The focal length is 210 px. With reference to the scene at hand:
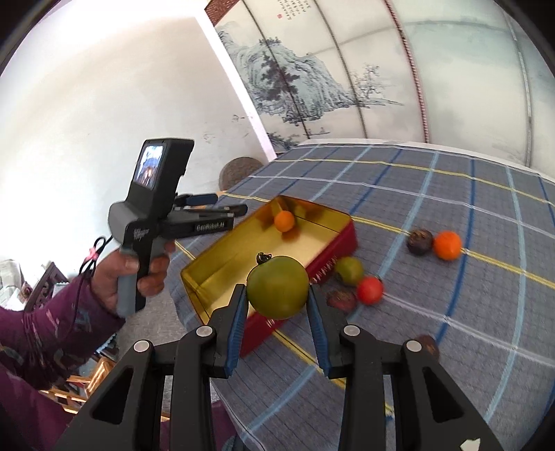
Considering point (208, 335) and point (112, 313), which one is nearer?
point (208, 335)

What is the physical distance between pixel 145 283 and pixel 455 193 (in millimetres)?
500

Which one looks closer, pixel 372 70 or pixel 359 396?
pixel 359 396

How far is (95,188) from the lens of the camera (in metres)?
1.189

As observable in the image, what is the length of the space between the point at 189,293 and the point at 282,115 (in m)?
1.609

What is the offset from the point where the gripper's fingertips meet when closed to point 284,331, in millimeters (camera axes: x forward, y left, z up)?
(108, -9, -78)

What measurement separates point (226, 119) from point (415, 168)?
1.702 metres

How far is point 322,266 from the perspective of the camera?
0.257 metres

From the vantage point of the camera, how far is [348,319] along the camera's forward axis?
0.218 meters

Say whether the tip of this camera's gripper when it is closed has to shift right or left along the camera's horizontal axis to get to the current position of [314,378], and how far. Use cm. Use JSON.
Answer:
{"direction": "right", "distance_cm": 3.8}

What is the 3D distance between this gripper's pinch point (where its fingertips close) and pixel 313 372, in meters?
0.125

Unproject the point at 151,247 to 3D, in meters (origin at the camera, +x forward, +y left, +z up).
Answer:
(0.190, 0.126, -0.012)

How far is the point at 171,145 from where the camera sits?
0.553 ft

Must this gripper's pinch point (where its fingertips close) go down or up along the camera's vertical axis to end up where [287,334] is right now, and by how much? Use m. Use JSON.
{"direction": "down", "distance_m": 0.080}

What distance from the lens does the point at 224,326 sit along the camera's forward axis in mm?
80

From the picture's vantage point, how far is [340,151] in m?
0.593

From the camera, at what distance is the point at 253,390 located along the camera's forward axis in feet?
0.621

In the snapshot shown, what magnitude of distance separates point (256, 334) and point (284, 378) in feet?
0.201

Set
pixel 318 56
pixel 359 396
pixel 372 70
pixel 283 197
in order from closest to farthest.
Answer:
1. pixel 359 396
2. pixel 283 197
3. pixel 372 70
4. pixel 318 56

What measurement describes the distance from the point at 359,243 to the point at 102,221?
181.6 cm

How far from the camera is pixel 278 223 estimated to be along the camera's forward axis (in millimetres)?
373

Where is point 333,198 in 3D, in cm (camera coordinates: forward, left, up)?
(41.3, -11.5, 7.5)

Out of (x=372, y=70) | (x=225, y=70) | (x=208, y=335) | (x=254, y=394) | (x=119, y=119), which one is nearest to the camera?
(x=208, y=335)

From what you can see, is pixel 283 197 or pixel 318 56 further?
pixel 318 56

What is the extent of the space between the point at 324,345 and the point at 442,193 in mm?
380

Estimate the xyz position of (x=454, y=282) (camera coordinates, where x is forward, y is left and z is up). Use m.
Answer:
(0.184, -0.212, -0.056)

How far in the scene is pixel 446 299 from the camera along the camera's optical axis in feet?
0.576
